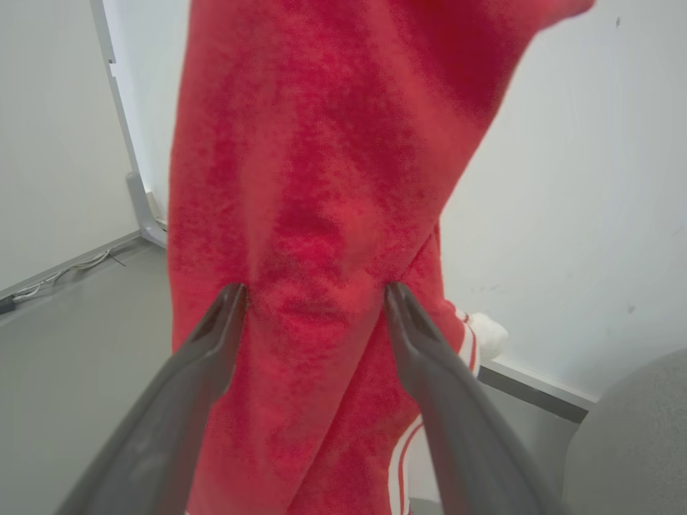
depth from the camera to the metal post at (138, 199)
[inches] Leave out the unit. 36.1
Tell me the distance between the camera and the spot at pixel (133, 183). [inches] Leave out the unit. 35.5
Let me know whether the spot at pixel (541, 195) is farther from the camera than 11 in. yes
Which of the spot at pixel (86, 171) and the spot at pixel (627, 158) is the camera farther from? spot at pixel (86, 171)
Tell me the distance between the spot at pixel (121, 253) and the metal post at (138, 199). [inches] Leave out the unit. 7.4
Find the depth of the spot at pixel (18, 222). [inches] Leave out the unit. 28.5
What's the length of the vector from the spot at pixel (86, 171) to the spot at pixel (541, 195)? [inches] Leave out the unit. 37.9
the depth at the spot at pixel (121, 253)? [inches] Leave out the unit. 38.7
